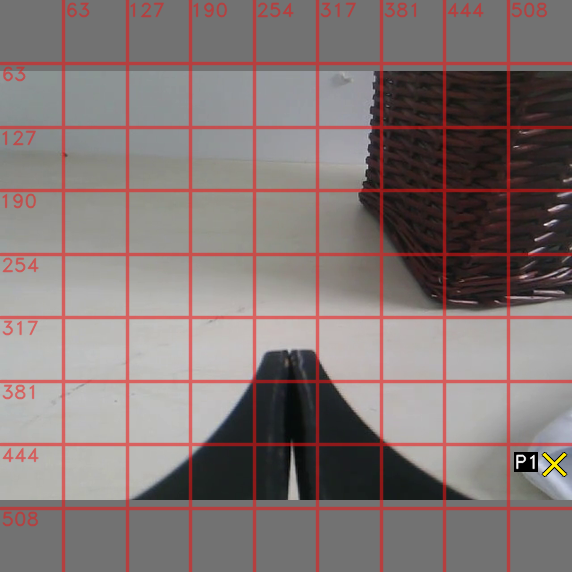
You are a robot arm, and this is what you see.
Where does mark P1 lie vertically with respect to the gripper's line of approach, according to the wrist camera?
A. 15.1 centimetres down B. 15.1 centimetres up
A. 15.1 centimetres down
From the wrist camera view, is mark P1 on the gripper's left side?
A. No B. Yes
A. No
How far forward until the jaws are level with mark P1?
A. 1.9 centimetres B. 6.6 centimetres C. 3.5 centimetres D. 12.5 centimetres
D. 12.5 centimetres
